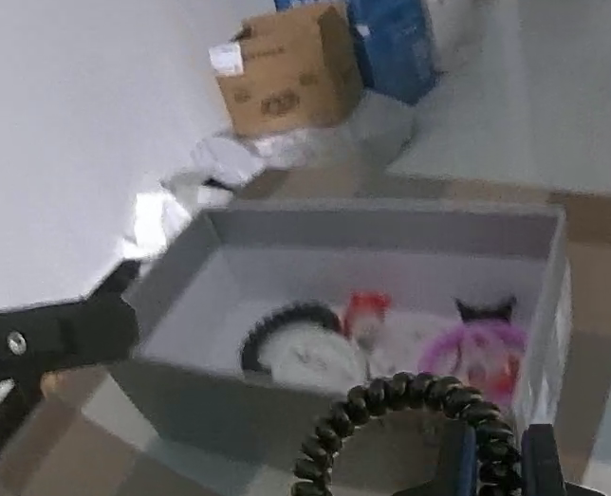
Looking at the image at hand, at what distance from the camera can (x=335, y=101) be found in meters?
1.18

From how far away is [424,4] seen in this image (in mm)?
1421

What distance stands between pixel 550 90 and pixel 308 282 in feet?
4.20

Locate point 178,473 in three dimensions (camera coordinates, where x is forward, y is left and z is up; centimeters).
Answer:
(25.2, 6.3, -9.9)

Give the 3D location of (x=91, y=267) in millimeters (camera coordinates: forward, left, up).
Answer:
(1153, 448, -33)

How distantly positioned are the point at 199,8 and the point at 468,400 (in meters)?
1.27

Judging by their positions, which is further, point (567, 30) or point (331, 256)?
point (567, 30)

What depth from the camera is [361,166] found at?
1.20 meters

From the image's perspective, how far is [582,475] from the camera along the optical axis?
181mm

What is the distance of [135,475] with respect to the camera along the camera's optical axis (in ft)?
0.85

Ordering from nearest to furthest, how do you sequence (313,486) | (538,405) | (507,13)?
(313,486) < (538,405) < (507,13)

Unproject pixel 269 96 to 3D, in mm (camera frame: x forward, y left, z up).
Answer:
(1209, 87, 314)

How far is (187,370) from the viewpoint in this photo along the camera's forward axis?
0.682 feet

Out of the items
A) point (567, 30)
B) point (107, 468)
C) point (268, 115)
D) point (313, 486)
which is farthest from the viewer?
point (567, 30)

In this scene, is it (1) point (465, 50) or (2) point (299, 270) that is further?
(1) point (465, 50)

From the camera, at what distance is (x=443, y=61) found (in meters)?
1.55

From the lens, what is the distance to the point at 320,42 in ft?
3.65

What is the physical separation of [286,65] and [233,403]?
1040mm

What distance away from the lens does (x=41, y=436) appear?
0.30 m

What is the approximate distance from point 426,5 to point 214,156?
0.68 meters

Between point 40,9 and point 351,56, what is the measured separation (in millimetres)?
676

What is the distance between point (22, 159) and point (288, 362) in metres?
0.94

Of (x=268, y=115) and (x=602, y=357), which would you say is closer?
(x=602, y=357)
